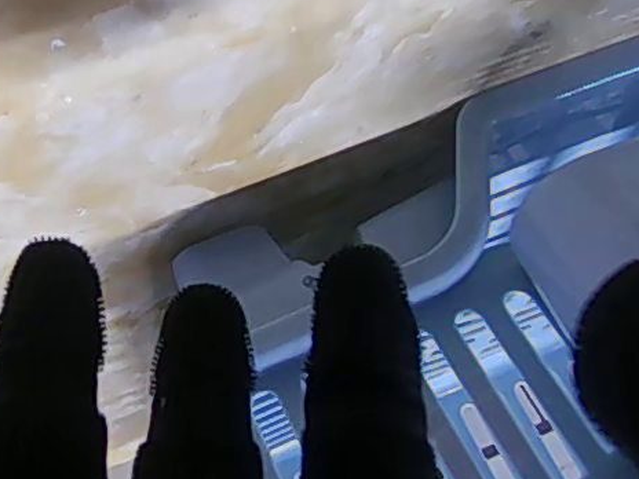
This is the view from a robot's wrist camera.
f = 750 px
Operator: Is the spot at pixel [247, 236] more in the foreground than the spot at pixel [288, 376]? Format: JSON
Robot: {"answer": false}
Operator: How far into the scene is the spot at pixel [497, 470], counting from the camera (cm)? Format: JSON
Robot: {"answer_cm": 25.4}
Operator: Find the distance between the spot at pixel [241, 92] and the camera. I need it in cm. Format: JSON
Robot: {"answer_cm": 24.4}
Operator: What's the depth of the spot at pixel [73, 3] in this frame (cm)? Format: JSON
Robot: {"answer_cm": 18.1}
